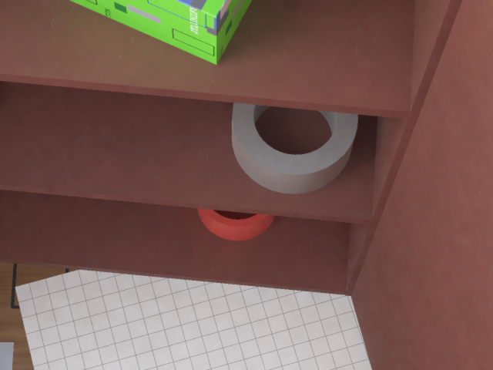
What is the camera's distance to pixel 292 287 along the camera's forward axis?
1310 mm

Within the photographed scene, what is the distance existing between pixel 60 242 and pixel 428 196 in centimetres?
55.4

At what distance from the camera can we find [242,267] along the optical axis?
4.317 feet

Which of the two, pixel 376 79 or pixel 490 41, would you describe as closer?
pixel 490 41

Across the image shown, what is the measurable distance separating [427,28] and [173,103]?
0.367 metres

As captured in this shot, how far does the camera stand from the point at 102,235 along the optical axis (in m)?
1.326

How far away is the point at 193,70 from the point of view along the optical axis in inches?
34.59

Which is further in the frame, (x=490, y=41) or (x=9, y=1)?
(x=9, y=1)

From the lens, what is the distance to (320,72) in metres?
0.881

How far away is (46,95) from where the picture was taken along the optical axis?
1128mm

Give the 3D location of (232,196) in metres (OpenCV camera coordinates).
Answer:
(-0.013, 0.011, 1.094)

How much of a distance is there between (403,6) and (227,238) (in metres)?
0.486

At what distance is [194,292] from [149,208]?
0.109 m

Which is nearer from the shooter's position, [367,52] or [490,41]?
[490,41]

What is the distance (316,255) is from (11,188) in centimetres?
37.9

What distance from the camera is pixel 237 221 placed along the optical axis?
50.57 inches

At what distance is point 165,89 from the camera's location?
874 mm

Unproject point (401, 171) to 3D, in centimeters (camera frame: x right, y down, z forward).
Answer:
(12.6, -1.1, 95.9)

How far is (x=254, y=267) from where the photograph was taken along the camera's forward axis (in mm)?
1316

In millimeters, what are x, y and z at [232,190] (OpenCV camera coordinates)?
(-13, 5, 1097)

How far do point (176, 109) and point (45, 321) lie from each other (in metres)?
0.322

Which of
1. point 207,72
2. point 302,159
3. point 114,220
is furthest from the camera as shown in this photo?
point 114,220

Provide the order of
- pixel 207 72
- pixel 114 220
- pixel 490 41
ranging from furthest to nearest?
pixel 114 220, pixel 207 72, pixel 490 41
